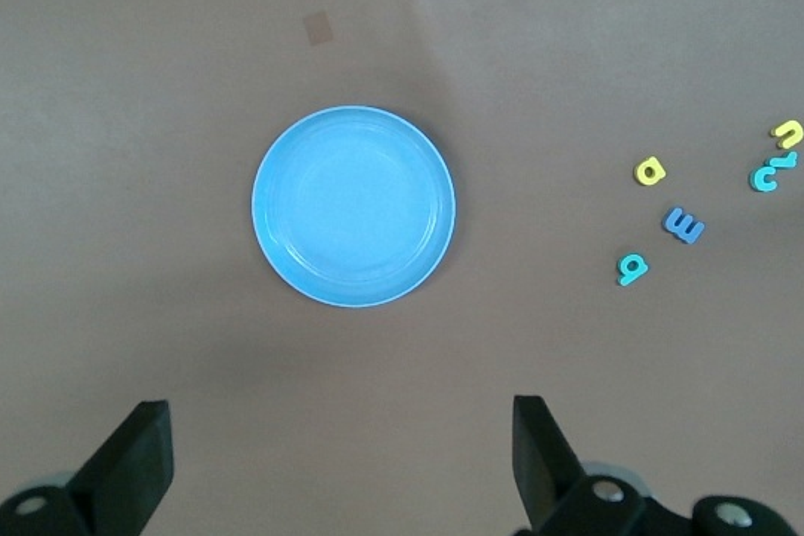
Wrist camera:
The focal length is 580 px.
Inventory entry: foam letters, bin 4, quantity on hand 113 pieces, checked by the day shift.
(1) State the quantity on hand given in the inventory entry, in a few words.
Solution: 113 pieces
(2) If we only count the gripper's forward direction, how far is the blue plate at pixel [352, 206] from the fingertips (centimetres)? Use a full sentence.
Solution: Counting only the direction the gripper points, the blue plate at pixel [352, 206] is ahead of the jaw tips by 41.6 cm.
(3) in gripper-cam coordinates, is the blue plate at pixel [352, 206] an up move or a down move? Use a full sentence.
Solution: Pointing the TCP at the blue plate at pixel [352, 206] means moving it in the image up.
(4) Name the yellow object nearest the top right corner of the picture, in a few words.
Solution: A yellow toy letter
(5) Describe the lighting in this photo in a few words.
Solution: Soft, dim and slightly uneven
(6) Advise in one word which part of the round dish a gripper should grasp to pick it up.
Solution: Rim
